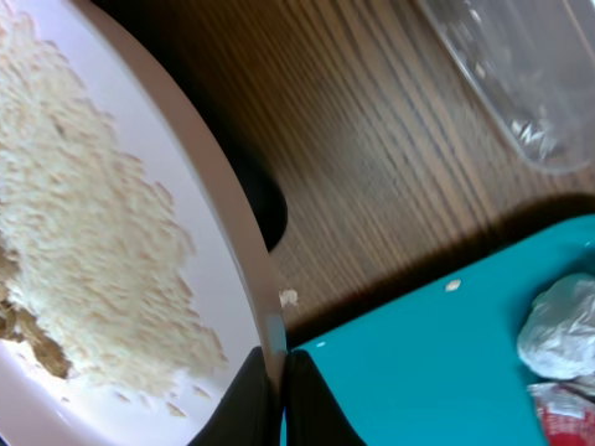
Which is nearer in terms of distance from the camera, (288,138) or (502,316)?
(288,138)

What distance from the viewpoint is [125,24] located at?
184 mm

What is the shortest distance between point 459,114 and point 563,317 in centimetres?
11.6

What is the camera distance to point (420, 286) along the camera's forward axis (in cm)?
23.5

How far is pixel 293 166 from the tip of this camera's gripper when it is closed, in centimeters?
13.1

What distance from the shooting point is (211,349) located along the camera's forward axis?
0.354 ft

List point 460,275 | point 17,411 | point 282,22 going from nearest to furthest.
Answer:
point 17,411
point 282,22
point 460,275

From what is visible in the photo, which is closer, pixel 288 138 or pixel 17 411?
pixel 17 411

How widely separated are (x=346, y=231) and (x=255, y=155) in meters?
0.064

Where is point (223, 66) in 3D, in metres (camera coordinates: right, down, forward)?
(-0.035, -0.075, 0.191)

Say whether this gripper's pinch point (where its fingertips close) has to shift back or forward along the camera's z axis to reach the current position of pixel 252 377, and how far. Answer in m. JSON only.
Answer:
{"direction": "back", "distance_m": 0.019}

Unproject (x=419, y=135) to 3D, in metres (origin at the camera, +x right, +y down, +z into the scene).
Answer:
(0.060, -0.043, 0.201)

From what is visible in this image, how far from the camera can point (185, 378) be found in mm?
116

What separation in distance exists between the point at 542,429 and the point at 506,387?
0.143 feet

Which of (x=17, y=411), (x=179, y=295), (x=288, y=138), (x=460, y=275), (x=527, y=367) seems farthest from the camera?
(x=527, y=367)

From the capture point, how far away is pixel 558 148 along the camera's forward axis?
7.78 inches

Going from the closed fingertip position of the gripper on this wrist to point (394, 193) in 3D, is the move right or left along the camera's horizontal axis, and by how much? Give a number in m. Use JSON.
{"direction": "right", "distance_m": 0.056}

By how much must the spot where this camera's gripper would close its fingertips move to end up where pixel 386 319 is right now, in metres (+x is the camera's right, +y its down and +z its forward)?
(0.057, 0.023, 0.146)

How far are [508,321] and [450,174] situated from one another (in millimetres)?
99

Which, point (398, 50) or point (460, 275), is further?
point (460, 275)

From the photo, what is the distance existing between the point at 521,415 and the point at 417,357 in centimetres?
8.7

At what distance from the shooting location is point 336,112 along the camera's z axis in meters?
0.198

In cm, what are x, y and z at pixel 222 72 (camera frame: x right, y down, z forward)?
(-3.6, -7.2, 19.2)

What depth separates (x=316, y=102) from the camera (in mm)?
196

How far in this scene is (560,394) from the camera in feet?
0.773

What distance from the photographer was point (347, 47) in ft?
0.612

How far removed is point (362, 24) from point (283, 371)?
159 millimetres
